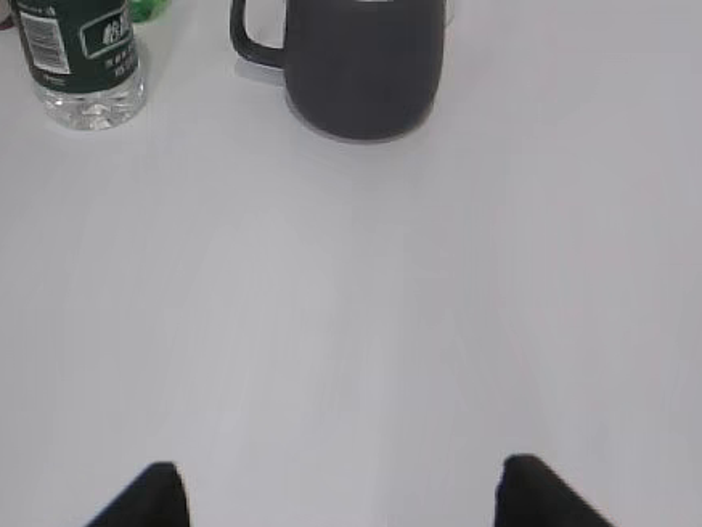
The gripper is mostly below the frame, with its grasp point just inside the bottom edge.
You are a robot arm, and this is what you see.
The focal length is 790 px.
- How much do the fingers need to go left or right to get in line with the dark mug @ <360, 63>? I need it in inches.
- 0.5 in to the right
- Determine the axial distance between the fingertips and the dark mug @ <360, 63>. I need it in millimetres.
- 326 mm
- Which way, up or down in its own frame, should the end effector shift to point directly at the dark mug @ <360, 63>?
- up
